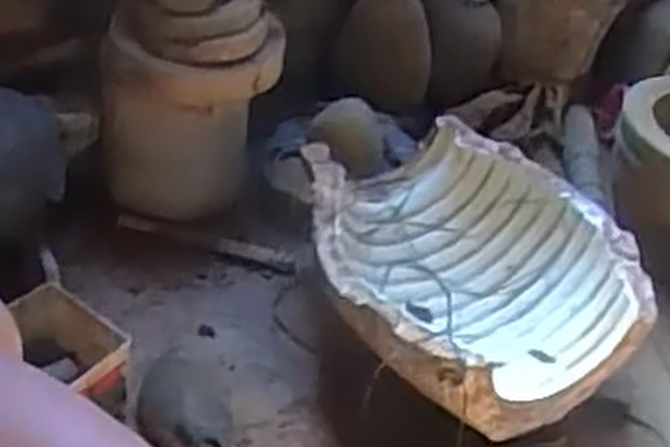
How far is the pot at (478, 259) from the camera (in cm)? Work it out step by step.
Endpoints: (306, 145), (604, 382)
Physical span ≈ 40.7 cm
Span in the image = √((604 - 306)² + (382 - 145)²) = 381 px
Focal length ≈ 1030 px
Distance = focal length × physical span / span in the image = 1030 × 40.7 / 381 = 110.0 cm
